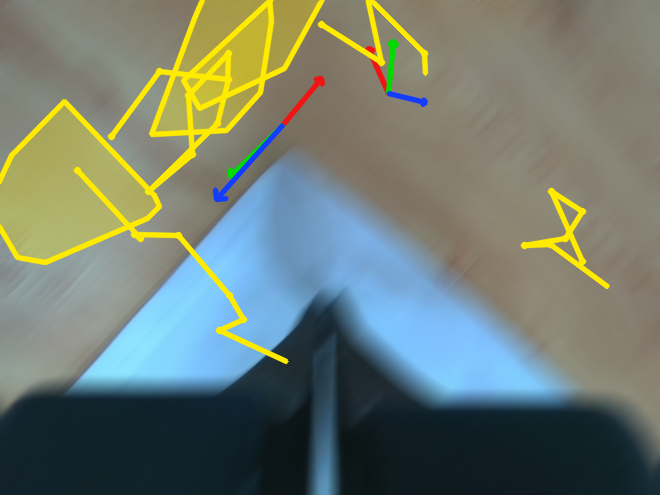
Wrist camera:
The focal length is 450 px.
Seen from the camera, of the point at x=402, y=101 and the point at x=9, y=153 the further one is the point at x=402, y=101.
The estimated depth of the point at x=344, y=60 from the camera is 9.4 in.
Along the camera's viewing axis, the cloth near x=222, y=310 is 9.2 in out.
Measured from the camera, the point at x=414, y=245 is 10.5 in away.
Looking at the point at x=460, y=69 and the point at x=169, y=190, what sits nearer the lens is the point at x=169, y=190.
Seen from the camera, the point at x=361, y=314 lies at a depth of 9.7 in.
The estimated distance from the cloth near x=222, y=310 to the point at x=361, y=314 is 2.9 in.
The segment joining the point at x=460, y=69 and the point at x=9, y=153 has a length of 9.3 in.
